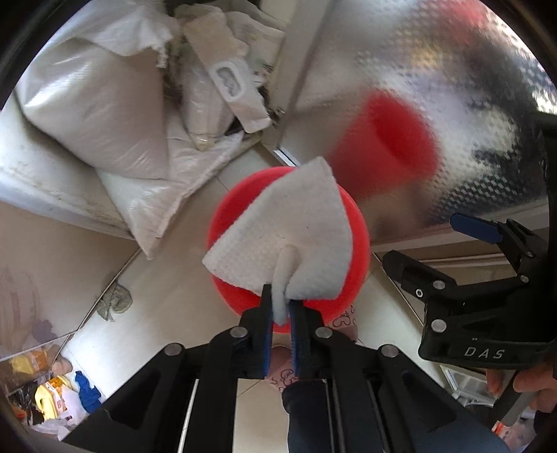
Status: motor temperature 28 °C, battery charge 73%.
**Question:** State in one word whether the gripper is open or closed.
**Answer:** Closed

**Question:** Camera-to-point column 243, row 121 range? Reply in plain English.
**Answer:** Estimated at 14.4 inches.

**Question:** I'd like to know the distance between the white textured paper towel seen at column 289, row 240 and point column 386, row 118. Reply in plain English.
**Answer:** That's roughly 8.8 inches.

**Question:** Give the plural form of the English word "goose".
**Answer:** Geese

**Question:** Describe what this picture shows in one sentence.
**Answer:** A wrist-level fisheye view shows a black gripper holding a white cloth over a red round container on a tiled floor, beside a shiny textured metal surface and some white sacks.

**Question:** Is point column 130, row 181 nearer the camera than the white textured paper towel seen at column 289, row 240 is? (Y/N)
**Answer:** N

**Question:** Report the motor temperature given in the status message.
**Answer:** 28 °C

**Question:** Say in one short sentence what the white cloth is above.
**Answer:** The white cloth is above a red round container.

